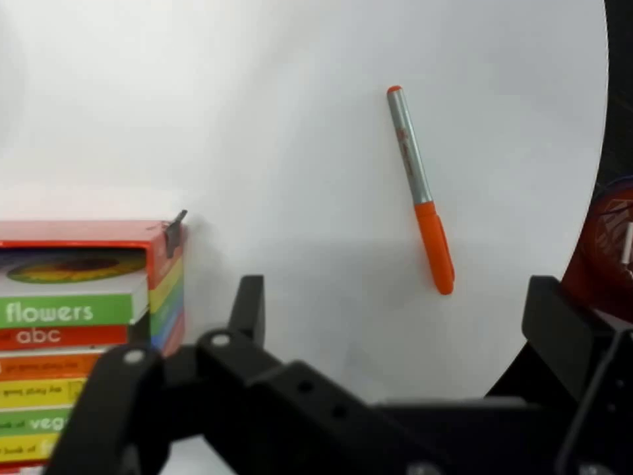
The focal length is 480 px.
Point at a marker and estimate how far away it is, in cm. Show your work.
Pixel: (432, 229)
Opposite edges: (393, 86), (449, 293)
Apparent span = √((449 − 393)² + (293 − 86)²) = 214 px
Actual span ≈ 14.1 cm
Distance from the camera = focal length × actual span / apparent span = 480 × 14.1 / 214 = 31.6 cm
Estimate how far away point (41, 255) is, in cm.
24.9
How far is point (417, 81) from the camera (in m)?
0.31
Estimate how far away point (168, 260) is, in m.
0.25
